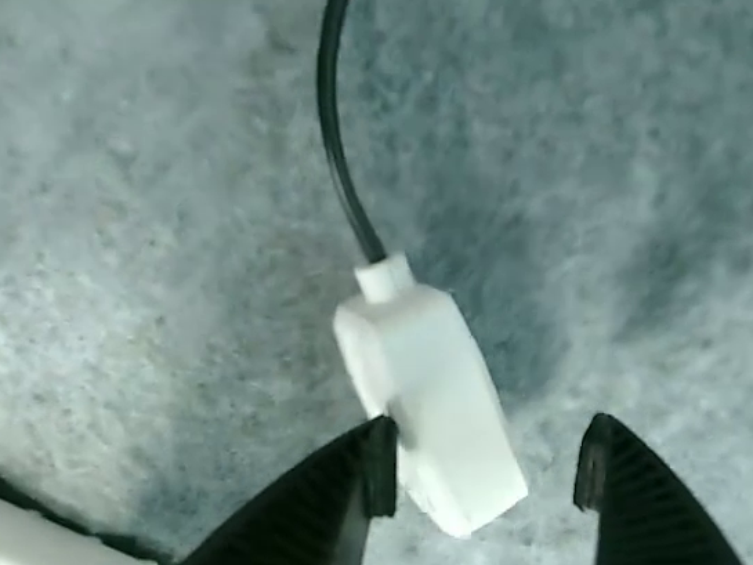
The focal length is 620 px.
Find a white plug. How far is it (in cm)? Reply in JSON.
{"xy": [427, 395], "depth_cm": 11.4}
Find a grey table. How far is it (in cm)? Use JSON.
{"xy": [703, 191], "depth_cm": 12.7}
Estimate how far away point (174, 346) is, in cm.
14.0
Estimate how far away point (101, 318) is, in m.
0.138
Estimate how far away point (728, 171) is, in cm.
12.6
